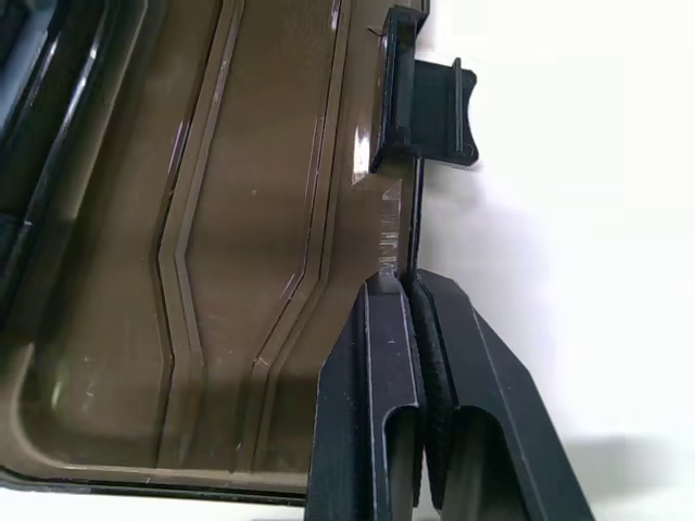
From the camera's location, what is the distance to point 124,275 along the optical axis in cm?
9.9

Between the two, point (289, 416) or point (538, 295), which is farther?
point (538, 295)

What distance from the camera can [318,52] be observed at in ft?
0.406

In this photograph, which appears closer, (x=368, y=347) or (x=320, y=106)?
(x=368, y=347)

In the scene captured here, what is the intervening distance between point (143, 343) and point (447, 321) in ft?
0.217

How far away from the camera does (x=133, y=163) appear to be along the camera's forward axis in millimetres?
108

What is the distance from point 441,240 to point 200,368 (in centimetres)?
7.4

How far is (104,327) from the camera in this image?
0.095 metres

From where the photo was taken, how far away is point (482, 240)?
5.01 inches

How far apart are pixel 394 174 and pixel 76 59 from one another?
0.086 metres

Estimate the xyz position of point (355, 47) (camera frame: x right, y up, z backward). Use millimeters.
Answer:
(4, 63, -126)

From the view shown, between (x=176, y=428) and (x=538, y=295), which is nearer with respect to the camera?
(x=176, y=428)

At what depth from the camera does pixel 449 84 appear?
0.116 meters

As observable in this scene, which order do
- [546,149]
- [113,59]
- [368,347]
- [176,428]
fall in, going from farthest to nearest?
[546,149]
[113,59]
[176,428]
[368,347]

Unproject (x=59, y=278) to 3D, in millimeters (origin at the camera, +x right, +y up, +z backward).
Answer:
(-65, -4, -97)

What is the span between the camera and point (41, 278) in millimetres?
96

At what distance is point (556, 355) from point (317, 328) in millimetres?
70

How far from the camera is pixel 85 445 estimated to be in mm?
88

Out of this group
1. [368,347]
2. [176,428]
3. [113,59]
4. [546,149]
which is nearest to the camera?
[368,347]

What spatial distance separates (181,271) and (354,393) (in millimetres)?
57

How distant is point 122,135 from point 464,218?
9.7cm

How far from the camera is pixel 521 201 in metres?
0.136

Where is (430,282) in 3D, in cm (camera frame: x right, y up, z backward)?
(1.8, -0.5, -8.8)
